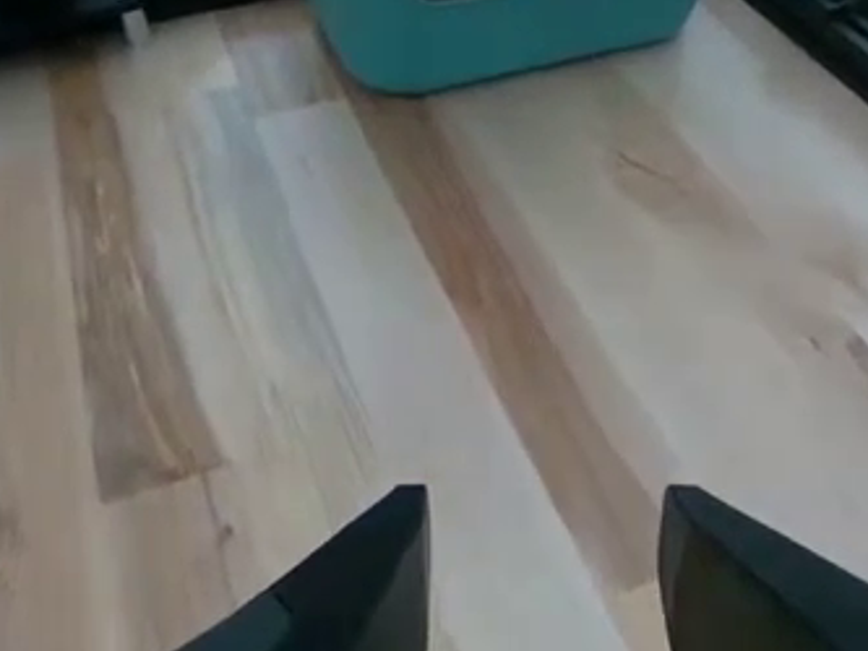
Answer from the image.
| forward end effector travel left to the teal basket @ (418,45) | 30 centimeters |
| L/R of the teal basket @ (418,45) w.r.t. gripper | Left |
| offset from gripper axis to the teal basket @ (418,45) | Left by 3 centimeters, then up by 6 centimeters |
